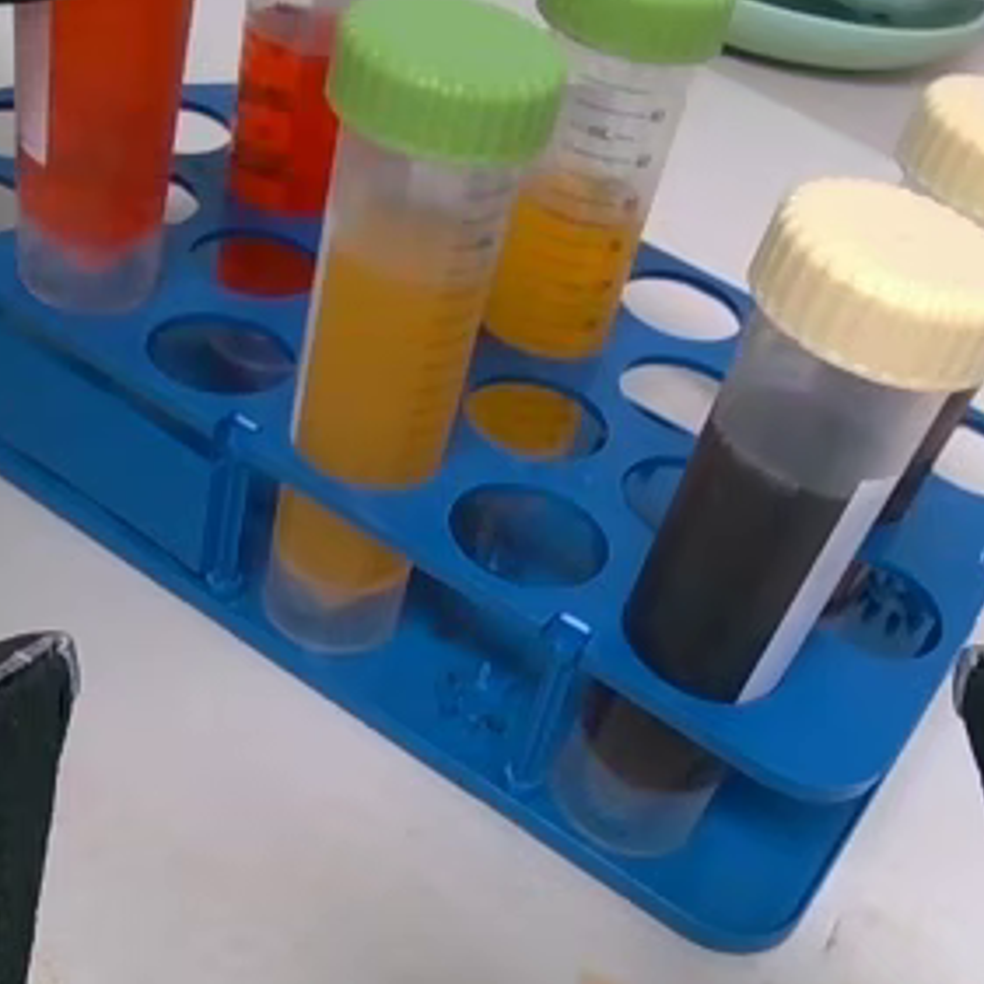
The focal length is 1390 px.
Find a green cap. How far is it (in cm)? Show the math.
Position in the image: (442, 75)
Opposite edges: (333, 55), (560, 100)
Span in pixels = sqrt((560 - 333)**2 + (100 - 55)**2) = 231 px
Actual span ~ 3.2 cm
Distance from the camera = focal length * actual span / span in pixels = 1390 * 3.2 / 231 = 19.3 cm
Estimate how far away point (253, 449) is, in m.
0.24
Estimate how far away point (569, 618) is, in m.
0.22
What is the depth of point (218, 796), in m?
0.24
